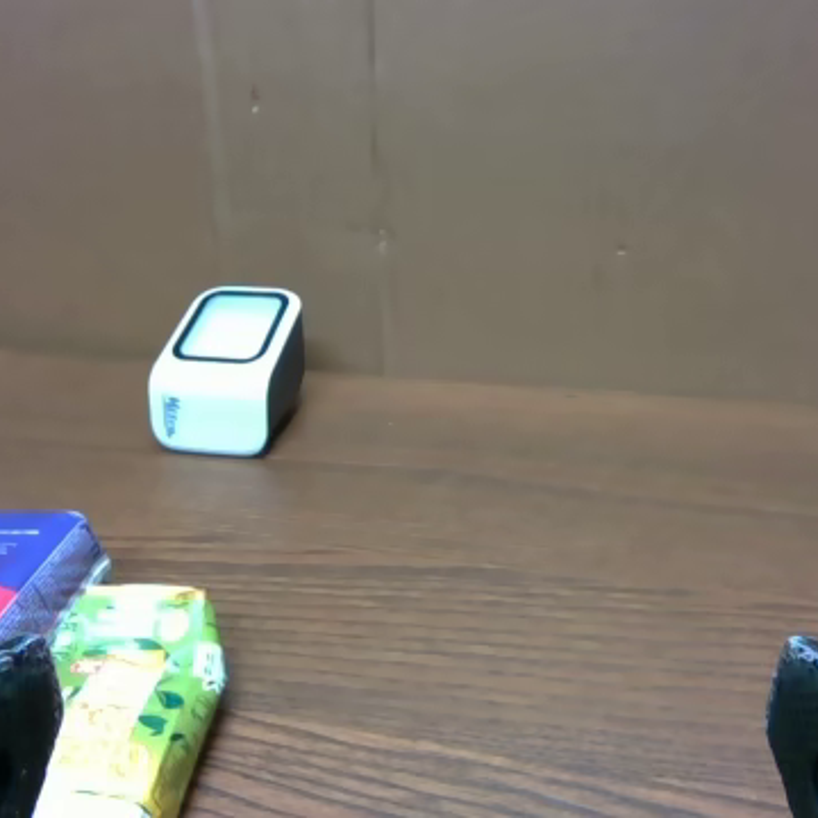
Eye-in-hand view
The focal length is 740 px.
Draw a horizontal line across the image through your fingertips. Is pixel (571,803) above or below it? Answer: Below.
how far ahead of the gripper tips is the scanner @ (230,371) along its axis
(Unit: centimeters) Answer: 40.4 cm.
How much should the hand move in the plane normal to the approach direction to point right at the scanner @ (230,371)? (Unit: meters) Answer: Left: 0.127 m, down: 0.120 m.
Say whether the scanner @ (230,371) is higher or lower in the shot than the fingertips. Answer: Higher.
